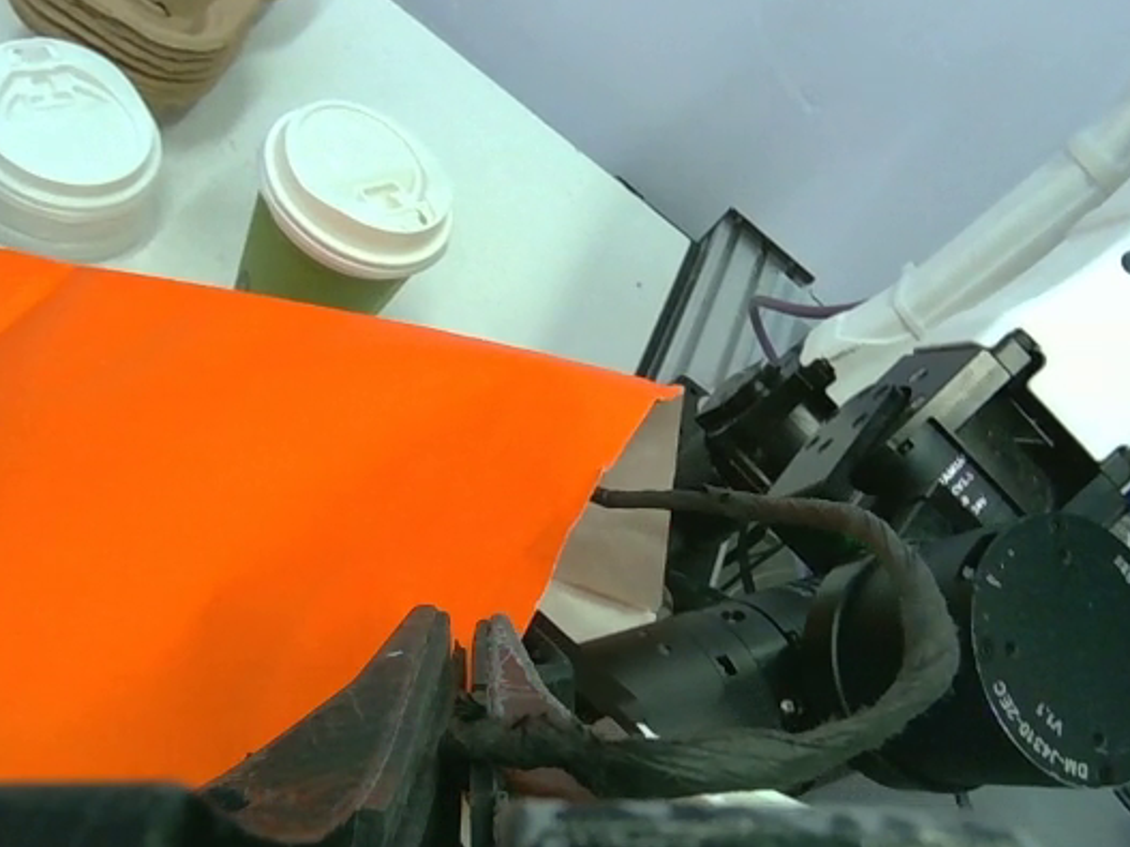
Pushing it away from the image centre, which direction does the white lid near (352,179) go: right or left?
left
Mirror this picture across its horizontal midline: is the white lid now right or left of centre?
left
